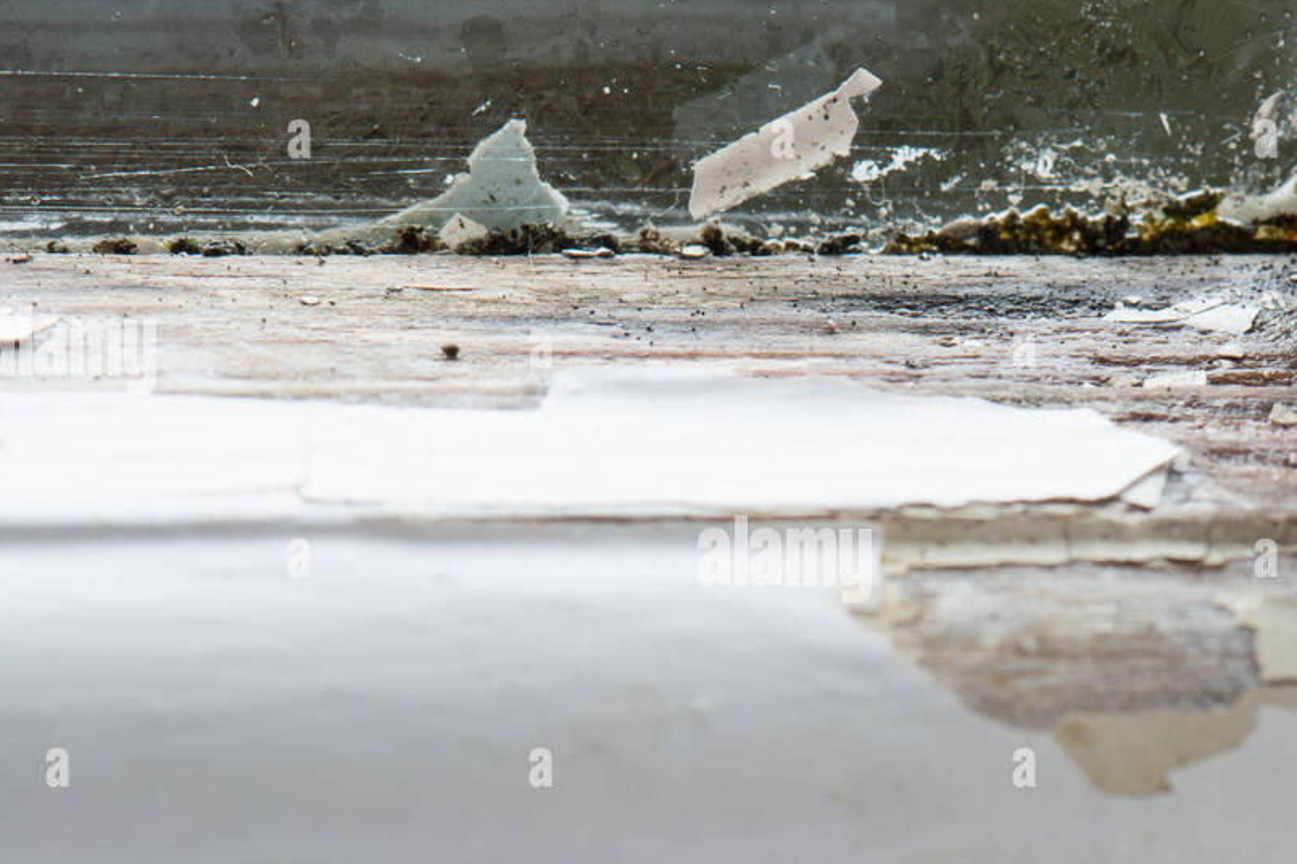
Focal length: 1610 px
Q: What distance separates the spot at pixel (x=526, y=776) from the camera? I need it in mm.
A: 96
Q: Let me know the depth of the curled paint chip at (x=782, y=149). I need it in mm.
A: 146
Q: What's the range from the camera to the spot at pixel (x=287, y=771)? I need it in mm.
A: 96
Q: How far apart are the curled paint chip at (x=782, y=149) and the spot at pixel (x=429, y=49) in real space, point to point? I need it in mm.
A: 33
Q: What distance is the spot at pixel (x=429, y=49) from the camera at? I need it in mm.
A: 145
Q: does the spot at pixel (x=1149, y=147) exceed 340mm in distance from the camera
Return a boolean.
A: false
